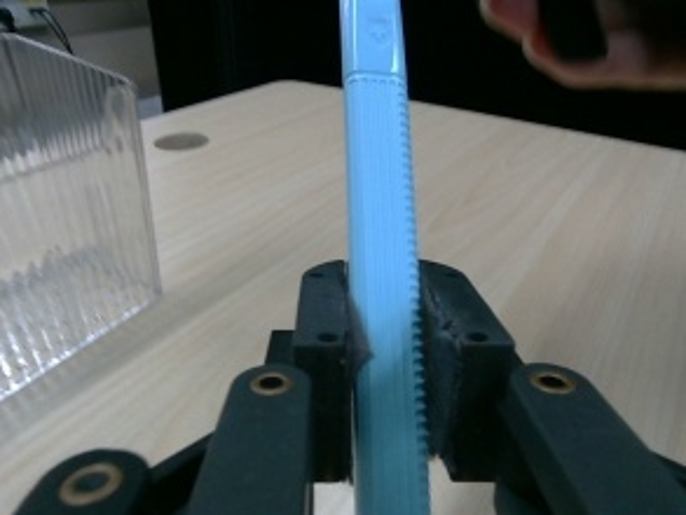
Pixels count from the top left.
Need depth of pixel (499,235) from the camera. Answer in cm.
Approximately 32.4 centimetres.
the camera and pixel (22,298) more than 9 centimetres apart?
Yes.
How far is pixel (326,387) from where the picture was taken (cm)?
Approximately 7.5 centimetres.
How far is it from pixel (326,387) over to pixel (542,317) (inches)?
Approximately 8.1 inches.
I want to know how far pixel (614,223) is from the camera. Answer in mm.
Approximately 343 millimetres.
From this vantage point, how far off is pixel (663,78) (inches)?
Approximately 6.0 inches.
